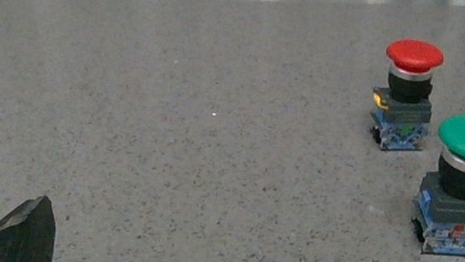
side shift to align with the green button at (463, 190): 12 cm right.
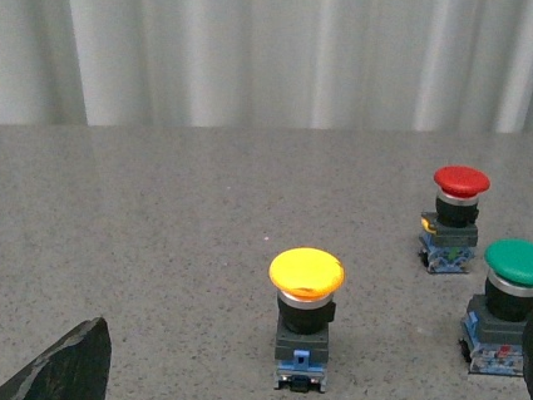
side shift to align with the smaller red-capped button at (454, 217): 13 cm right.
